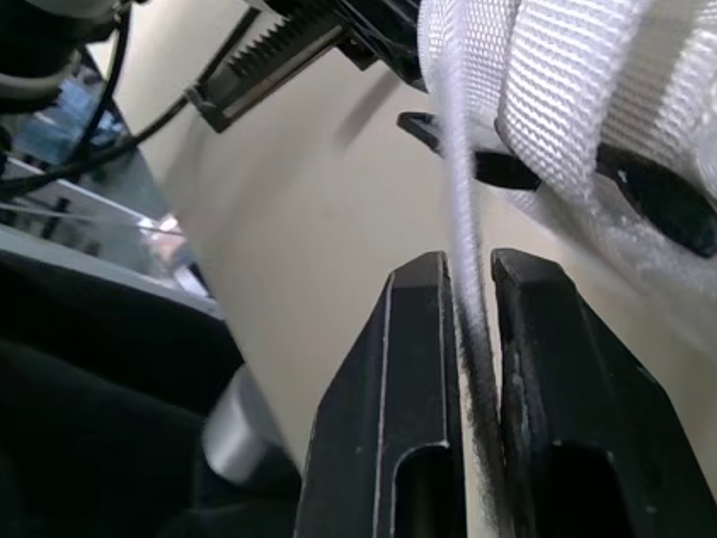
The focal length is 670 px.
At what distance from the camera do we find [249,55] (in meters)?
0.171

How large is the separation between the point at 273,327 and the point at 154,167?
14.9 centimetres

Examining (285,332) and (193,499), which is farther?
(193,499)

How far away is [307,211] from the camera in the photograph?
0.758ft

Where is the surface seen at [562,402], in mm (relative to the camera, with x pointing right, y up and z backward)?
(20, -13, -64)

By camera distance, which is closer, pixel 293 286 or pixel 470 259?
pixel 470 259

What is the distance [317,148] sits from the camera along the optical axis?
23.8 cm

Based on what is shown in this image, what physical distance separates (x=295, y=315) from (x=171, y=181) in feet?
0.428

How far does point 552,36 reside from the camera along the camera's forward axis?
7.2 cm

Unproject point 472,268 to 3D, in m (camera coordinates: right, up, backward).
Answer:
(0.014, 0.000, -0.081)

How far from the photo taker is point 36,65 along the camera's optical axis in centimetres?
25.4

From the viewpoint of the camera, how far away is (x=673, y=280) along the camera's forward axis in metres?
0.074

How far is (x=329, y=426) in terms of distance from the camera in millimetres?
67

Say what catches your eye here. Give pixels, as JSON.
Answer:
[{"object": "thin white strap", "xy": [464, 174]}]

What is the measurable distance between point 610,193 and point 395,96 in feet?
0.495

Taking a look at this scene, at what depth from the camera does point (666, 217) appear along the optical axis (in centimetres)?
6.6

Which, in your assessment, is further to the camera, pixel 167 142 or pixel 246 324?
pixel 167 142

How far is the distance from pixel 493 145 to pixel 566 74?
0.018m
